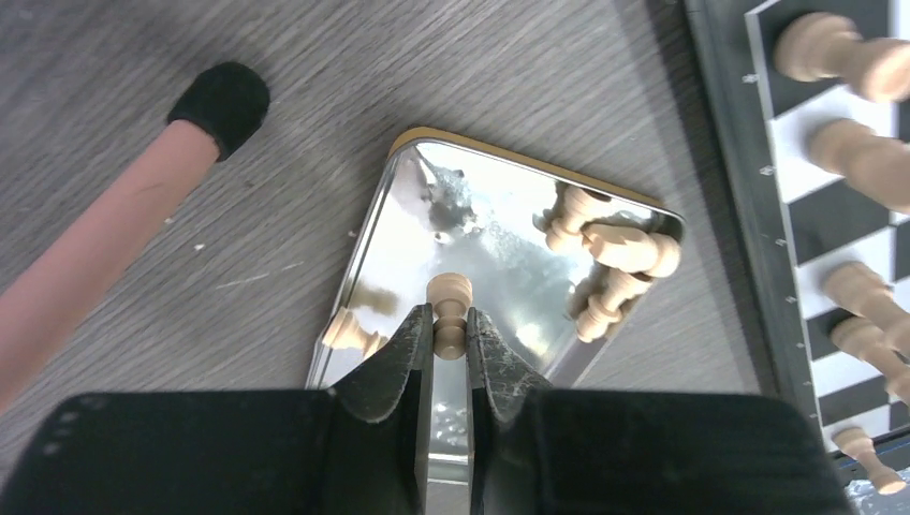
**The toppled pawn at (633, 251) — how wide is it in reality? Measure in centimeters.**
1.6 cm

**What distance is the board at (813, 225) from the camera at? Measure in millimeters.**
170 mm

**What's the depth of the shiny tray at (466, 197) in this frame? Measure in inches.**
6.7 in

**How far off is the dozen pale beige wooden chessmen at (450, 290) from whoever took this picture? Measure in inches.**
5.9 in

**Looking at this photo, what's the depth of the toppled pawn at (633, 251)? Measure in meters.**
0.171 m

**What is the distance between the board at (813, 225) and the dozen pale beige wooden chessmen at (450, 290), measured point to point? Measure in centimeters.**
13.7 cm

